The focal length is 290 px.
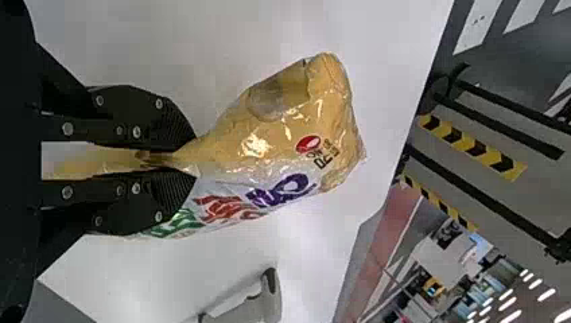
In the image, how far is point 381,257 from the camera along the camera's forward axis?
4803 millimetres

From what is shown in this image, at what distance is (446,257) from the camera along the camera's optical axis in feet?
18.994

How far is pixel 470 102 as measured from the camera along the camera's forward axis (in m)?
2.577

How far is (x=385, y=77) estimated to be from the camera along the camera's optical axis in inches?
16.93

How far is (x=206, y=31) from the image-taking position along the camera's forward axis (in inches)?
9.60

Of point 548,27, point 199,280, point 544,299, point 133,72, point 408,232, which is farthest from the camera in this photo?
point 544,299

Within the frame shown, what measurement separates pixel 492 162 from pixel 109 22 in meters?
2.404

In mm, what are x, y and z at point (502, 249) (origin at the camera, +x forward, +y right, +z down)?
(2197, 1650, 682)

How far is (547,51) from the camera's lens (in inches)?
136.75

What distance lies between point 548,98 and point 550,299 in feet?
19.485

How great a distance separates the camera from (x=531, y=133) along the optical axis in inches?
90.55

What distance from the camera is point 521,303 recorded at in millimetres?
8027

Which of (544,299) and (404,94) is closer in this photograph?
(404,94)

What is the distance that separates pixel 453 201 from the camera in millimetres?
2404

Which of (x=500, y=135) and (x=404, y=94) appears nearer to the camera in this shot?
(x=404, y=94)

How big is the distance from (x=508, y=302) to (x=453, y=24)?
9521mm

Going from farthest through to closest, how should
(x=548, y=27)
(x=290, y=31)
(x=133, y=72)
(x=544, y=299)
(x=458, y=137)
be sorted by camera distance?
(x=544, y=299) > (x=548, y=27) > (x=458, y=137) > (x=290, y=31) > (x=133, y=72)

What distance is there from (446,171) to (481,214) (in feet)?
3.475

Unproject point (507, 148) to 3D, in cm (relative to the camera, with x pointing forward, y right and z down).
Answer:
(209.4, 160.2, -8.2)

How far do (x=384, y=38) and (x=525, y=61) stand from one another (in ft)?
12.800

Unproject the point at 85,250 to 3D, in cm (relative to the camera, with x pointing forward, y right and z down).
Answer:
(30.3, -21.0, 9.6)

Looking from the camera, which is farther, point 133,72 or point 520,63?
point 520,63

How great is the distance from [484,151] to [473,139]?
113mm
